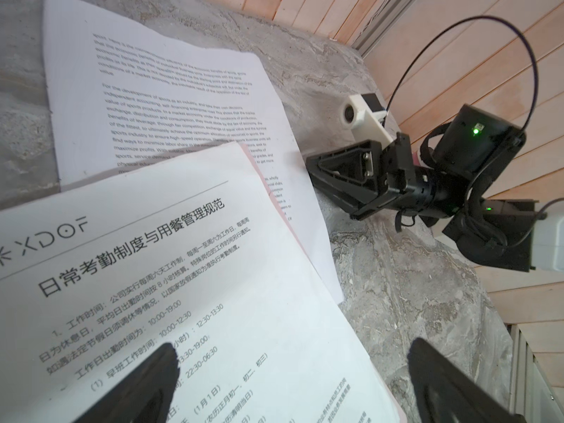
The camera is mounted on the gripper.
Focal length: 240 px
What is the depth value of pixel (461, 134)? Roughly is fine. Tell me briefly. About 248 millimetres.
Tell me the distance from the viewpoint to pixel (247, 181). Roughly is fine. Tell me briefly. It's 235 millimetres away.
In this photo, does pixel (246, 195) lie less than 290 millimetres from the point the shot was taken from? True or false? true
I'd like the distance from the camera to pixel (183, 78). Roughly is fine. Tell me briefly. It's roughly 249 millimetres from the lens.
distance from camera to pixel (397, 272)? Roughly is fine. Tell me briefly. I'd say 333 millimetres.
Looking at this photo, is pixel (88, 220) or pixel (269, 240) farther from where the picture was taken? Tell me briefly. Pixel (269, 240), I'd say.
